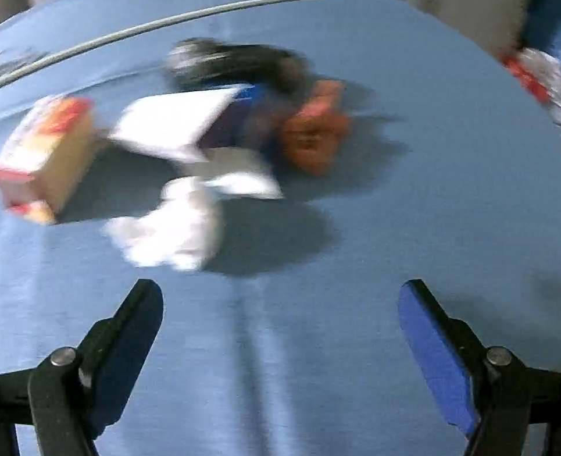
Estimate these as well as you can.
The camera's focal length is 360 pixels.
Prompt: Quick one: the surface at column 164, row 337 or the surface at column 275, row 253, which is farther out from the camera? Format: JSON
Response: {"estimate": "surface at column 275, row 253"}

Prompt: In terms of distance from the camera, by what margin does the surface at column 34, row 74 exceed the surface at column 236, row 114 (centimeters)? Roughly is fine. Format: JSON
Response: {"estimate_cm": 11}

Prompt: Estimate how far the surface at column 378, row 223 lies from the surface at column 525, row 105 in the physical scene. (Unit: centimeters) Roughly is fine. Format: JSON
Response: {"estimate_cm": 31}

Prompt: Distance of the surface at column 275, row 253 relative to the surface at column 34, row 74 (centimeters)? Roughly is fine. Format: JSON
Response: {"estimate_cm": 34}

Prompt: Depth-wise, how much farther is the surface at column 525, row 105 than the surface at column 378, row 223 (centimeters)? Roughly is fine. Format: JSON
Response: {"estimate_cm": 12}

Prompt: what is distance of the surface at column 185, row 409 to the camera
(Unit: centimeters) Roughly is fine. Format: JSON
Response: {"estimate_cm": 16}

Prompt: Say how far the surface at column 236, row 114 is from the surface at column 185, row 409. (Unit: centimeters) Roughly is fine. Format: JSON
Response: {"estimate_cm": 16}

